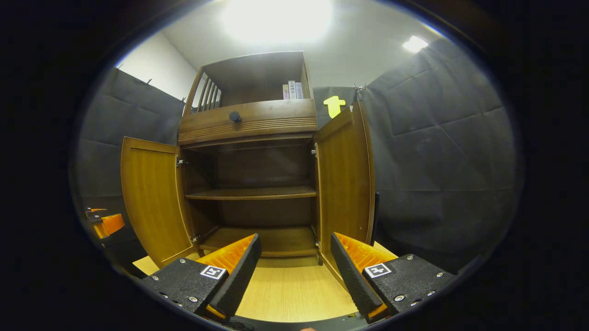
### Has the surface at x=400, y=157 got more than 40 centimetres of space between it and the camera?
yes

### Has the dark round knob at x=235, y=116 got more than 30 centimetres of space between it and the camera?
yes

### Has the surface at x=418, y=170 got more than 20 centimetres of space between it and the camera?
yes

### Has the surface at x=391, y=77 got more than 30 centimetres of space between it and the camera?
yes

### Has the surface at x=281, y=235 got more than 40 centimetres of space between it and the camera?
yes

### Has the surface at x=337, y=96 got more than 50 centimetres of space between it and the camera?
yes

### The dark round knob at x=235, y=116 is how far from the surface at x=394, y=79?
About 102.9 centimetres.

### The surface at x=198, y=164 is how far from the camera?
The camera is 58.3 centimetres from the surface at x=198, y=164.

